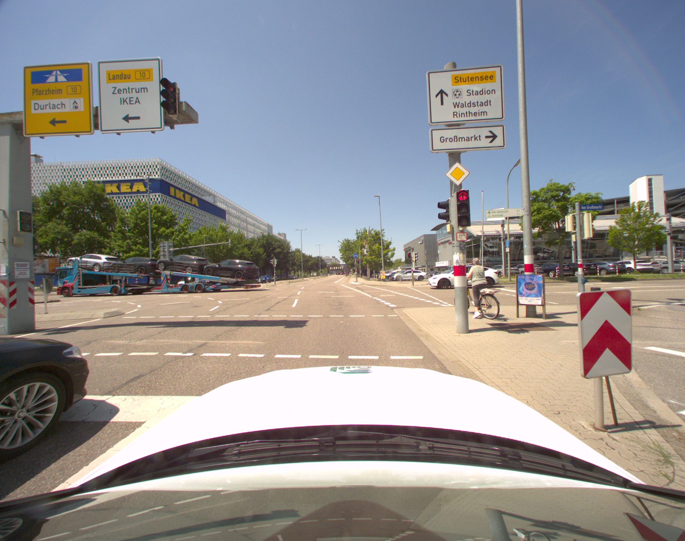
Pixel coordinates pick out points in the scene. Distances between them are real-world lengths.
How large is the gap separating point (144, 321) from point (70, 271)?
1008 inches

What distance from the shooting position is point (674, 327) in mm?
5829

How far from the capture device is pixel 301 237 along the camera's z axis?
169ft

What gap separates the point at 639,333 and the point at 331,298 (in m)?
10.9

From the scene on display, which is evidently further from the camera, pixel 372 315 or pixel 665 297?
pixel 665 297

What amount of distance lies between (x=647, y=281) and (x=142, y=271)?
39.9 meters

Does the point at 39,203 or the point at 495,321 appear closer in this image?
the point at 495,321

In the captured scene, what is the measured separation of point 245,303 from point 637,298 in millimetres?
16753

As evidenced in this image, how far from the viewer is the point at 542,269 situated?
1054 inches

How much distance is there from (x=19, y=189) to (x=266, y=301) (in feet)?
28.3

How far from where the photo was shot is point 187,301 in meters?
14.6

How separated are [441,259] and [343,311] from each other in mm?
56534

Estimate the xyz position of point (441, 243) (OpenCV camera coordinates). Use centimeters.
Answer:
(2229, -585, 6055)

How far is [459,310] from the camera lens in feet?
27.8

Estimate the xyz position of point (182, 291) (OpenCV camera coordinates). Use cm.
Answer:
(-1431, 191, 2225)

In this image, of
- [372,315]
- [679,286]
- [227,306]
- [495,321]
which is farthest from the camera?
[679,286]

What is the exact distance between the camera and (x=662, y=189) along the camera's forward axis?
73.9 m

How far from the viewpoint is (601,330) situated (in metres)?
5.85

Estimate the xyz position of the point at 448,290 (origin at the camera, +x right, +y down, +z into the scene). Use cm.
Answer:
(666, 137, 1687)

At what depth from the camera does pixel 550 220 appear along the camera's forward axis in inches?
742

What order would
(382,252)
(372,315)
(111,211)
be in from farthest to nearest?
(111,211) → (382,252) → (372,315)

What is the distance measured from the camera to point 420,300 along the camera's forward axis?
12.0 m
